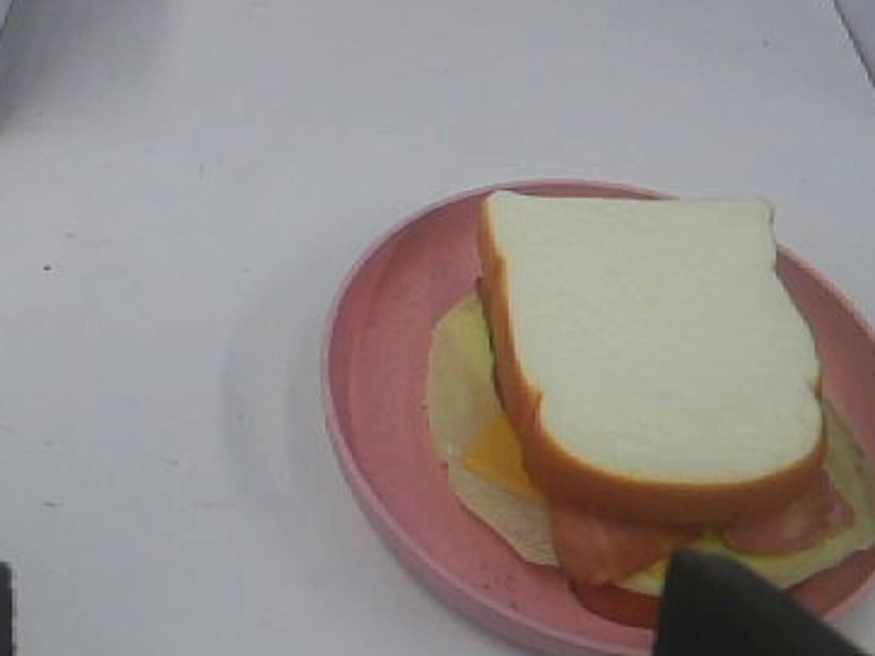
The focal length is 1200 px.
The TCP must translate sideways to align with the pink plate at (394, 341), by 29mm right.
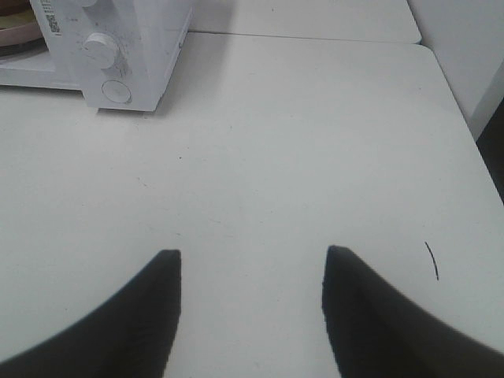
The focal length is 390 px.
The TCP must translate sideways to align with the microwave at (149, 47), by 115mm left.
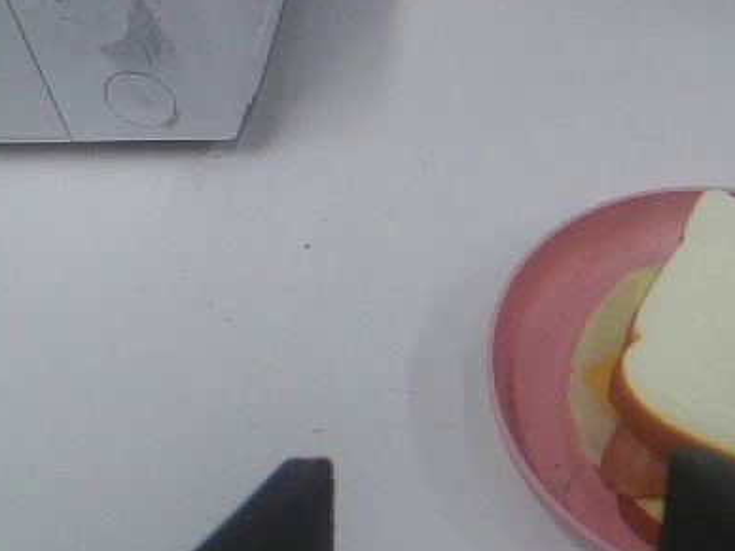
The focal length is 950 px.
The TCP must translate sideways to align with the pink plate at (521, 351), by 18mm right.
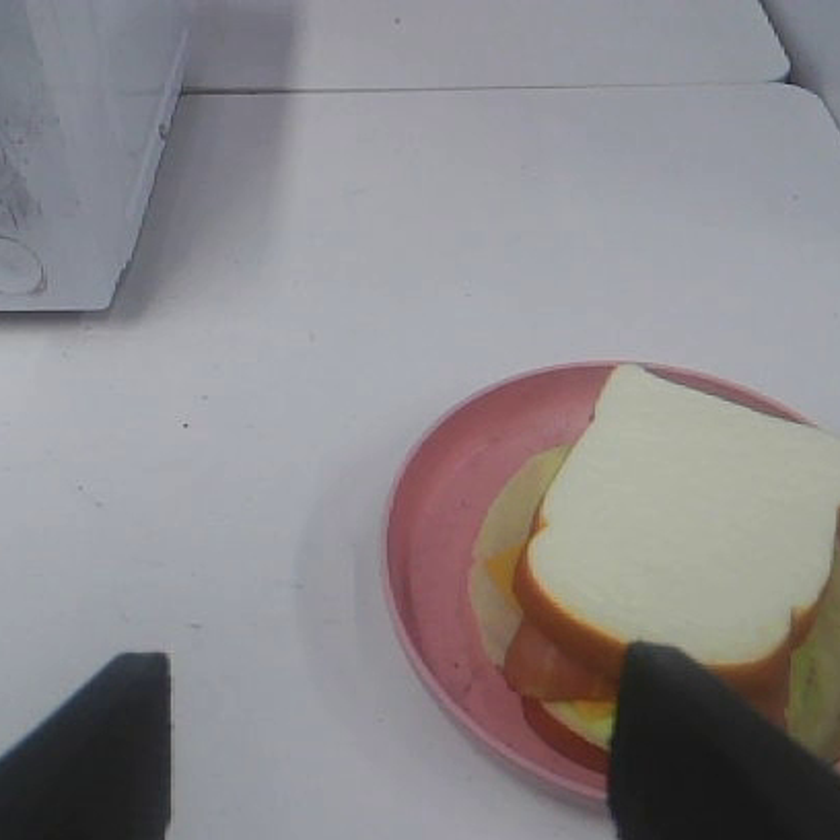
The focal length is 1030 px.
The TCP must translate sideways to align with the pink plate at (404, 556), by 12mm right.
